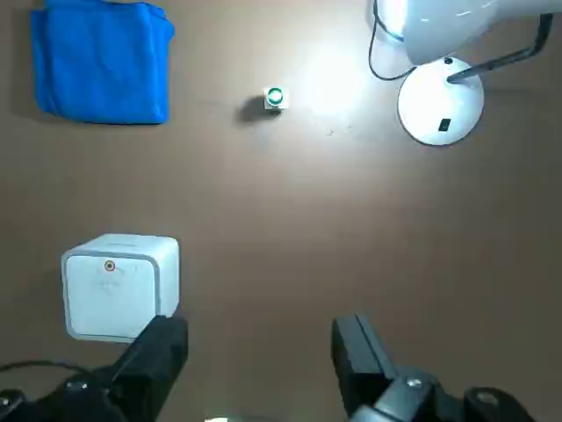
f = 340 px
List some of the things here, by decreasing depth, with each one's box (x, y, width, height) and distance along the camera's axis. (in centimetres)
white desk lamp: [391, 0, 171, 145], 55.2 cm
blue folded cloth: [32, 0, 142, 124], 52.4 cm
white plastic box: [61, 234, 119, 108], 51.3 cm
small green button cube: [264, 87, 24, 23], 49.4 cm

